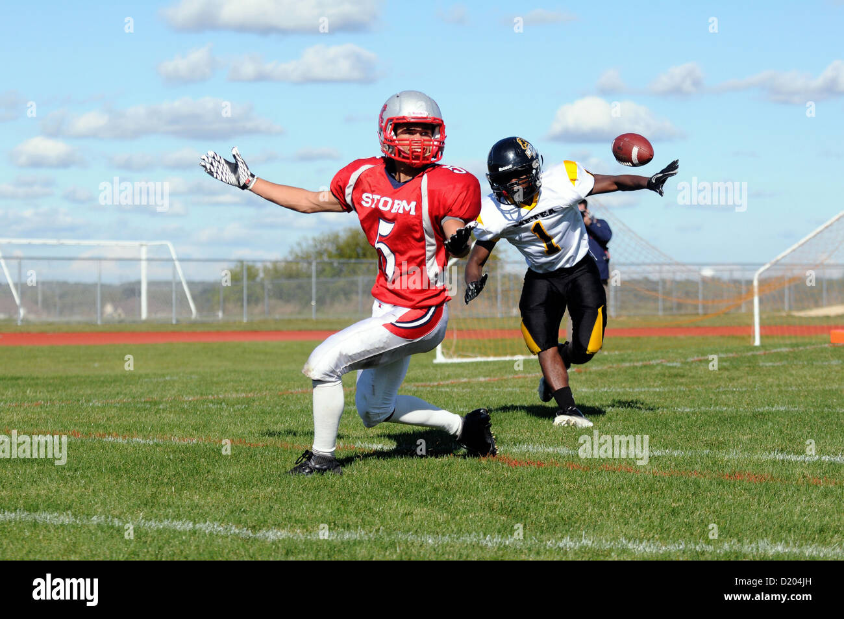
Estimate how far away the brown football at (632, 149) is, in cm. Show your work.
Edge pixels: (611, 149), (653, 149)
True size ~ 31.6 cm
Apparent size = 653 - 611 = 42 px
Focal length ~ 950 px
Depth = focal length * true size / apparent size = 950 * 31.6 / 42 = 714.8 cm
